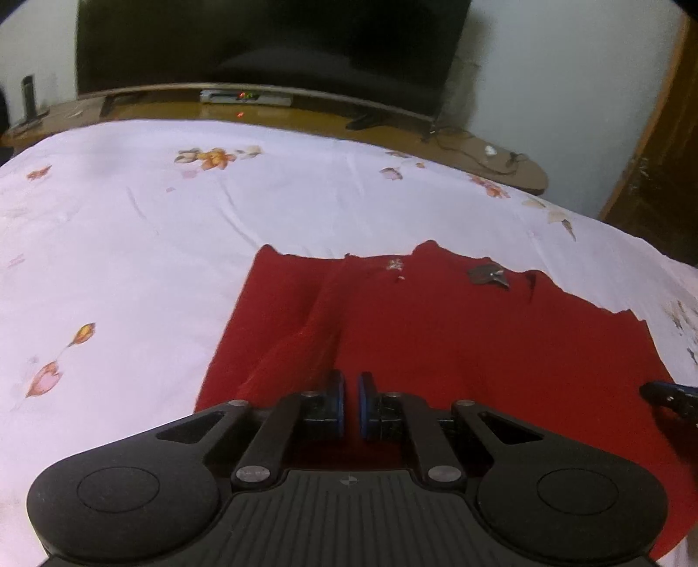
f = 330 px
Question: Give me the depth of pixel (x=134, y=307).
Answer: ~181 mm

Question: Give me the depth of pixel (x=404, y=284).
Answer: ~237 mm

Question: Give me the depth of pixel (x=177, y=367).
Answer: ~163 mm

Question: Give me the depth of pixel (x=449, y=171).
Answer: ~459 mm

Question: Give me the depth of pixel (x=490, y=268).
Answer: ~284 mm

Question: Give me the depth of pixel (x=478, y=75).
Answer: ~877 mm

